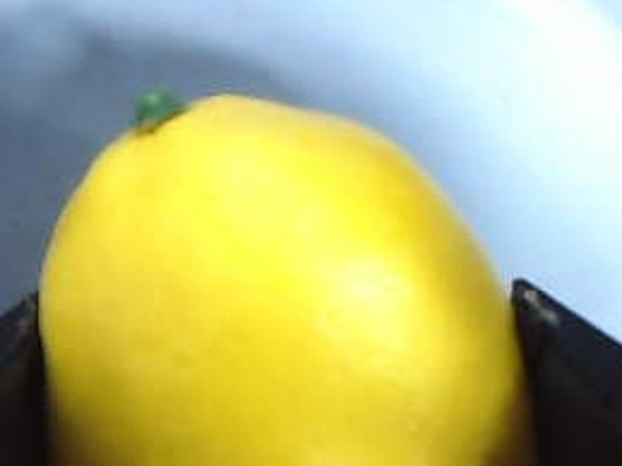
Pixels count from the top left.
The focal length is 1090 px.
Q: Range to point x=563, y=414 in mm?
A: 114 millimeters
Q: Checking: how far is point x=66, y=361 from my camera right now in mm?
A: 117 millimeters
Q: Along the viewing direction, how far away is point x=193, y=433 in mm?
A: 107 millimeters
